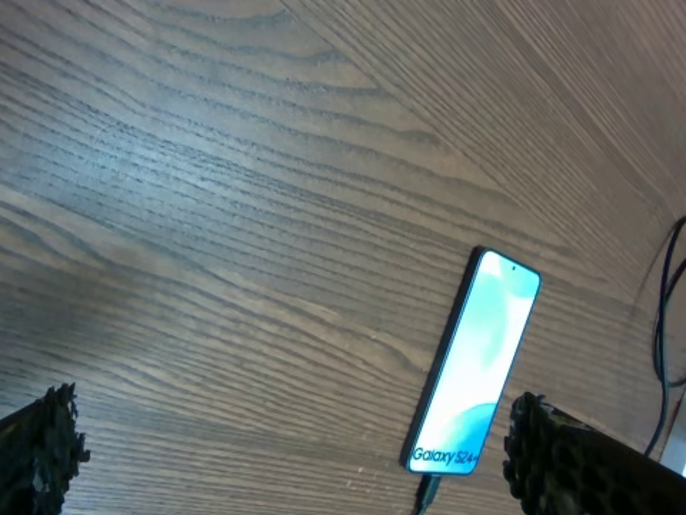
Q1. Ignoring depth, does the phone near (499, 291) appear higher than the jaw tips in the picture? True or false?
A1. True

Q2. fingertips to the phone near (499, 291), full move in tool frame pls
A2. Right: 13.7 centimetres; down: 8.6 centimetres; forward: 20.3 centimetres

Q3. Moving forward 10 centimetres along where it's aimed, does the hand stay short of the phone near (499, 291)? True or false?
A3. True

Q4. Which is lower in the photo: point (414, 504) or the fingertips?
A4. Point (414, 504)

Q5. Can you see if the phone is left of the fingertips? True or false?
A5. False

